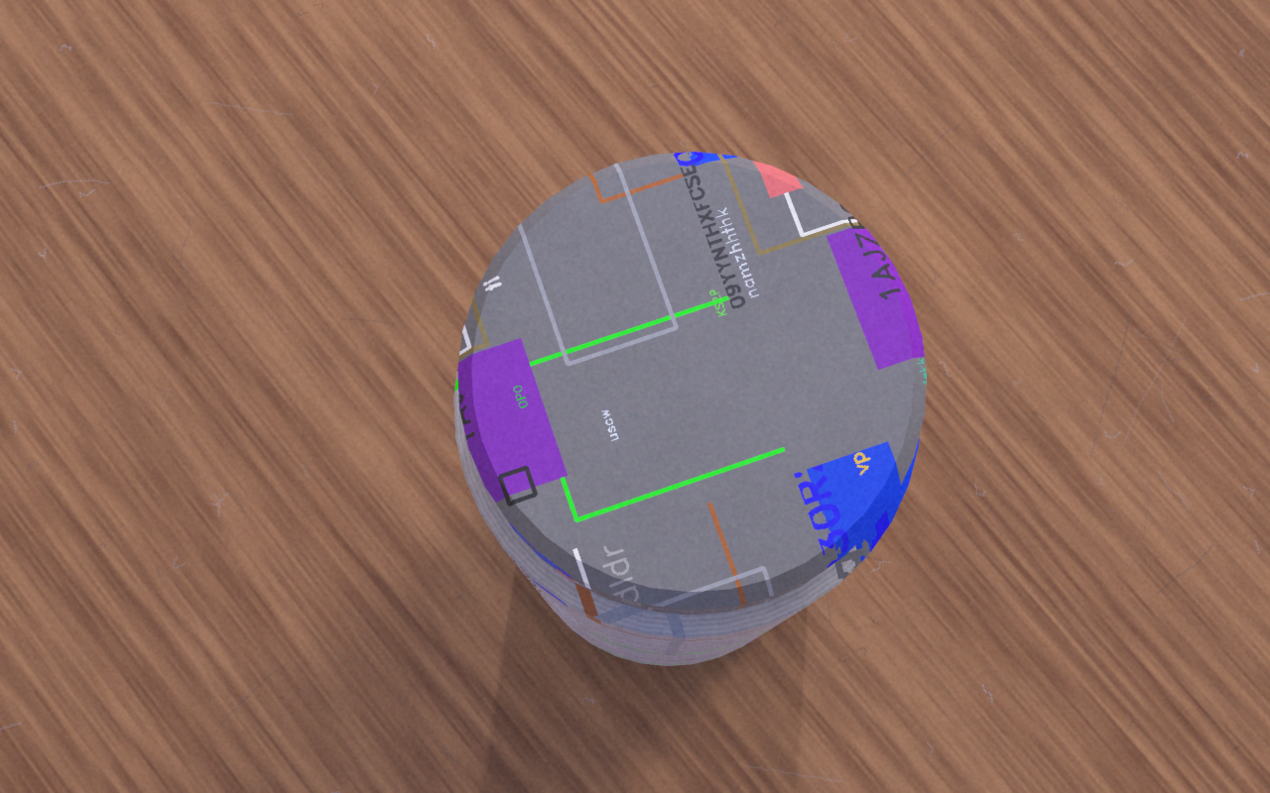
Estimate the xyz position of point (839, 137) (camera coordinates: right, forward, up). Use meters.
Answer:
(0.049, 0.360, 0.062)

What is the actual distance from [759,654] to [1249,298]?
142 mm

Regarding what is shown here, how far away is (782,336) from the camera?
0.193 m

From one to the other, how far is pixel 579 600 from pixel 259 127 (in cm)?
19.9

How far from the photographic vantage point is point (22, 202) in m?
0.357

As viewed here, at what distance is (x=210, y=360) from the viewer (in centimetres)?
34.9

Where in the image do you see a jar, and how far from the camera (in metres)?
[689,401], 0.191 metres

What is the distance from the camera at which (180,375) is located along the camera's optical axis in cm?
34.8

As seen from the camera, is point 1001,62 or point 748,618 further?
point 1001,62

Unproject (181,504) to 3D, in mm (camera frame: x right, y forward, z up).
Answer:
(-103, 342, -24)

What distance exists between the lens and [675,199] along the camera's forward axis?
19.7cm

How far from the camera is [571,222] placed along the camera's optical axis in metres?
0.196

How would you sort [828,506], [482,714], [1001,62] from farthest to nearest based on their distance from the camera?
[1001,62]
[482,714]
[828,506]

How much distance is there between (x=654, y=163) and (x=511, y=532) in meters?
0.053

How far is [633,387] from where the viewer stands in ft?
0.628

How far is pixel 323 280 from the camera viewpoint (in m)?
0.353

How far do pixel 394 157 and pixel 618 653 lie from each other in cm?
13.2

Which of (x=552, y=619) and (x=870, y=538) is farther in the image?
(x=552, y=619)
